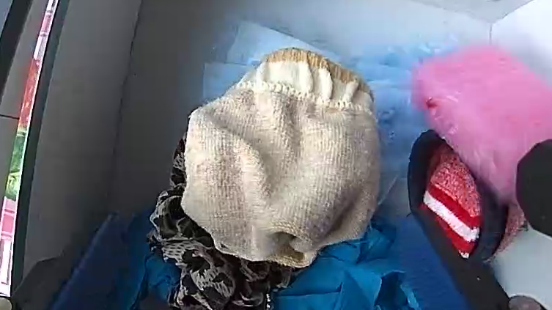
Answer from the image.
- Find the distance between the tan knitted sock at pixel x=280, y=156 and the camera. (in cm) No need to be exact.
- 13cm
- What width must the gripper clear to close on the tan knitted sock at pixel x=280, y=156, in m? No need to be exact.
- 0.06m
